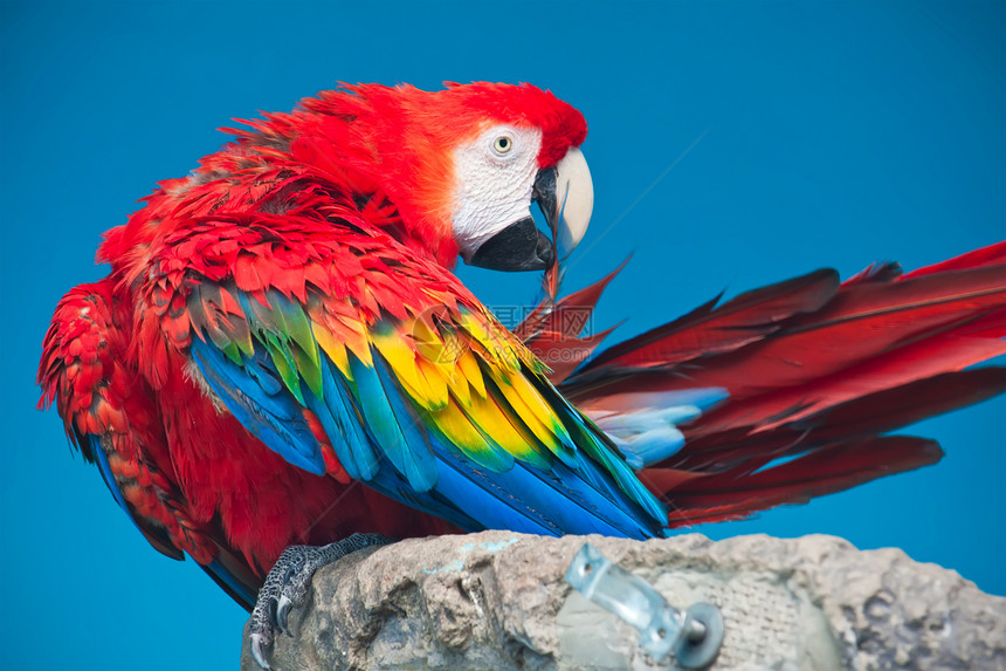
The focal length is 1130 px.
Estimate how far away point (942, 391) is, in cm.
76.3
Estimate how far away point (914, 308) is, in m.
0.770
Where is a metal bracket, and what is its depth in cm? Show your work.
Location: (648, 610)
Edges: (572, 562), (716, 654)
Apparent size = √((716 - 572)² + (654 - 562)²) = 171 px
Actual size ≈ 8.5 cm
Distance from the camera = focal length × actual size / apparent size = 1130 × 8.5 / 171 = 56.2 cm
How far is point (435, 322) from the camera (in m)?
0.739
